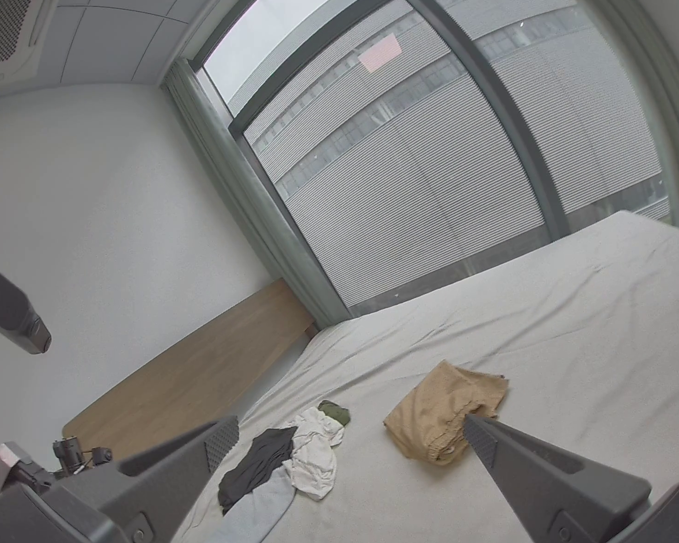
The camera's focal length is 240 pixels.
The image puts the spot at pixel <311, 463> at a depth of 49 cm.
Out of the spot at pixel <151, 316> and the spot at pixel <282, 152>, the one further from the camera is the spot at pixel <282, 152>.
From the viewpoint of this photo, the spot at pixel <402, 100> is 115 cm away.
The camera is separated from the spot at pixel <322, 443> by 55 cm.
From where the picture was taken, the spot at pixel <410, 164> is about 126 cm away.
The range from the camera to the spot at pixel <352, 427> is 61 cm.
